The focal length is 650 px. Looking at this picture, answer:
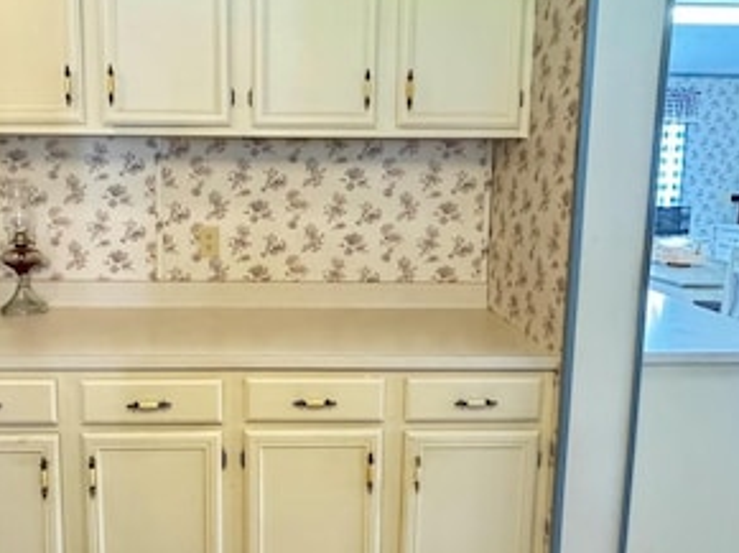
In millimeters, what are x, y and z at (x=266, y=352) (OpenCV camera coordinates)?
(-314, 219, 1907)

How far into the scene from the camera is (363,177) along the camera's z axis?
247 centimetres

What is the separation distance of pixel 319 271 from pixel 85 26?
46.1 inches

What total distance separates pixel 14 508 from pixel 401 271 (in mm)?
1526

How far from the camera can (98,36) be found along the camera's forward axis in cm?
192

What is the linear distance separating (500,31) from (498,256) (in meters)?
0.80

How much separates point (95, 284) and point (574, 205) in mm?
1666

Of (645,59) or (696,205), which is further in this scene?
(696,205)

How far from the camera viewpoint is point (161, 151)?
2319 millimetres

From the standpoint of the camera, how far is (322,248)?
249cm

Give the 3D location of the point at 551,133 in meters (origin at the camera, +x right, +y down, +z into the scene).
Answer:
(0.53, -0.44, 2.02)

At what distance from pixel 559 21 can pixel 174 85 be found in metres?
1.18

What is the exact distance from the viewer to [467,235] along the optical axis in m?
2.57

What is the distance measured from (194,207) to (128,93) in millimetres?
530

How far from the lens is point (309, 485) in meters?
1.99

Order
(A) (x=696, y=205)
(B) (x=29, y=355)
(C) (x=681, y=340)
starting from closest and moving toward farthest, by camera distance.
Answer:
(B) (x=29, y=355), (C) (x=681, y=340), (A) (x=696, y=205)

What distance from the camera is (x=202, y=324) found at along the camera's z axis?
7.13ft

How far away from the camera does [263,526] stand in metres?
1.99

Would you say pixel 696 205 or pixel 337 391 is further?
pixel 696 205

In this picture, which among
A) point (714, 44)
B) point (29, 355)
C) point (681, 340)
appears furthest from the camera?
point (714, 44)

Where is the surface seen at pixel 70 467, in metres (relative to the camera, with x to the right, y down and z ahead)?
(-0.89, 0.56, 1.86)

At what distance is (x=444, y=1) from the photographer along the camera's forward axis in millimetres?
2082
